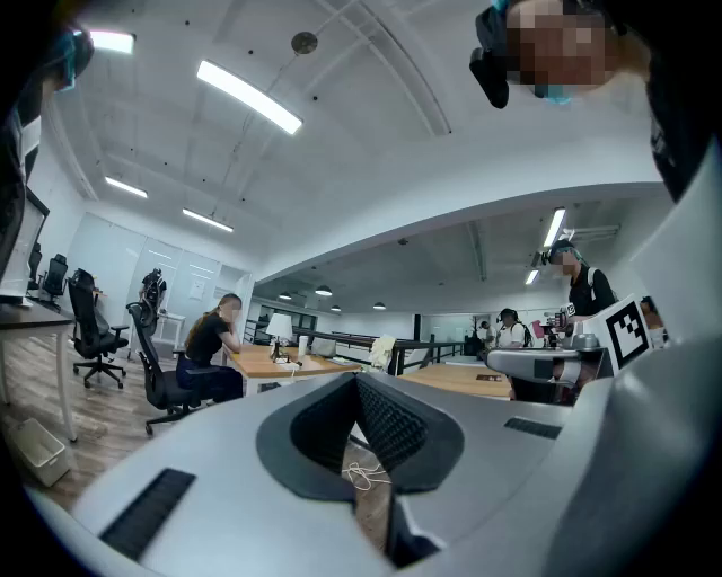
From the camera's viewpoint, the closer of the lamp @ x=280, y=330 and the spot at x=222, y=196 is the lamp @ x=280, y=330.
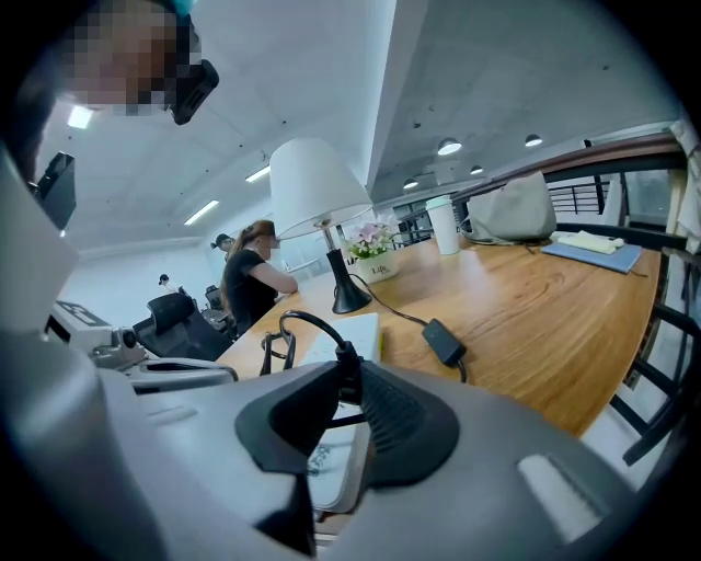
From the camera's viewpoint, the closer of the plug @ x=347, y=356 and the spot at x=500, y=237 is the plug @ x=347, y=356.
